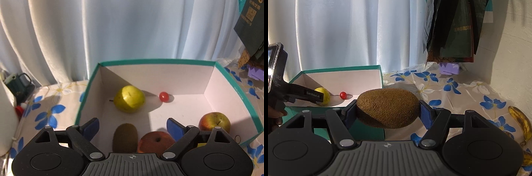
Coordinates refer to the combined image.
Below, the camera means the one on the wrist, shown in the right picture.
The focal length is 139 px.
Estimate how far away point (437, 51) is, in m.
0.430
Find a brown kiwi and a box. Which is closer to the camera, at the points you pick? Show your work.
Brown kiwi: pixel (388, 107), depth ≈ 11.5 cm
Box: pixel (341, 73), depth ≈ 43.9 cm
Comparison: 11.5 < 43.9
Closer to the camera: brown kiwi
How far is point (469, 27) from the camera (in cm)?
31.1
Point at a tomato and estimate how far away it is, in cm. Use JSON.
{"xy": [343, 95], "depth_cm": 44.5}
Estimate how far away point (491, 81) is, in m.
0.447
